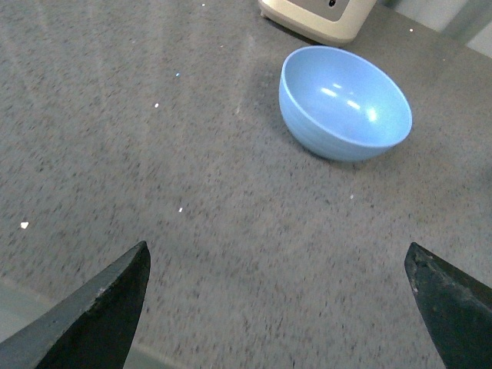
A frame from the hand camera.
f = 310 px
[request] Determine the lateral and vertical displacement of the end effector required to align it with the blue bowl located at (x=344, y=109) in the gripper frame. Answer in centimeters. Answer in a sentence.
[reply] The in-plane displacement from the gripper axis to the blue bowl located at (x=344, y=109) amounts to 10.4 centimetres right and 2.7 centimetres down.
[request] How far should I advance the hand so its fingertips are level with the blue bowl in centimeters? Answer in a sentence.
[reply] The approach-axis offset between the TCP and the blue bowl is 27.3 centimetres.
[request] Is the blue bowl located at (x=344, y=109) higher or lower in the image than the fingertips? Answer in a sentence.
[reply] In the image, the blue bowl located at (x=344, y=109) appears higher than the fingertips.
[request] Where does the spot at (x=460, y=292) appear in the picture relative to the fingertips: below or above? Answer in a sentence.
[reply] The spot at (x=460, y=292) appears below the fingertips in the picture.
